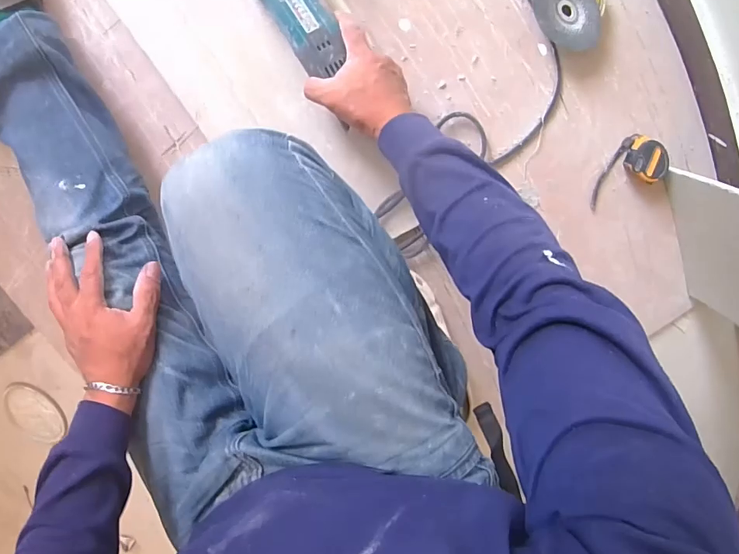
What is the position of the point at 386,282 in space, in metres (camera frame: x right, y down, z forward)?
(0.013, 0.004, 0.353)

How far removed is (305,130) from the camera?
0.56 m

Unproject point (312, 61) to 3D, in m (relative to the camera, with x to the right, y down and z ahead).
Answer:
(-0.050, -0.227, 0.470)

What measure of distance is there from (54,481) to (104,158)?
33.7cm

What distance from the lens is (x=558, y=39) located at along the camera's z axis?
512mm

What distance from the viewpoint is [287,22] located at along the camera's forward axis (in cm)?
45.3

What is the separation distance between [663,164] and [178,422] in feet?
2.24

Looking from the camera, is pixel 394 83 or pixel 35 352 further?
pixel 35 352

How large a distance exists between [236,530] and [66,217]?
369mm

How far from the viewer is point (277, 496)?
28.7 centimetres

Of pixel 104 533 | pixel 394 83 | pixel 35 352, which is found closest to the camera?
pixel 104 533

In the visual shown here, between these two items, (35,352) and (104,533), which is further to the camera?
(35,352)

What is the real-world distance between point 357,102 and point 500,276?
21.8cm

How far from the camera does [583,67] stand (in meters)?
0.55

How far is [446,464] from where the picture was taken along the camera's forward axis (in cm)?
36.6

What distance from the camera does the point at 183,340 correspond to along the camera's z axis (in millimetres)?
423

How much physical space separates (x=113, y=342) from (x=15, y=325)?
0.48 meters

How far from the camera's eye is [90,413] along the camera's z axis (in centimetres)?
35.6

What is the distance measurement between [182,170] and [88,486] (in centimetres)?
26.9

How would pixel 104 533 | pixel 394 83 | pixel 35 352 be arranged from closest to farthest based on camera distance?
pixel 104 533, pixel 394 83, pixel 35 352

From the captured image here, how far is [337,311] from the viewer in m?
0.32

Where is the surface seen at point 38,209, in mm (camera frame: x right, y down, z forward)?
(-358, -80, 434)
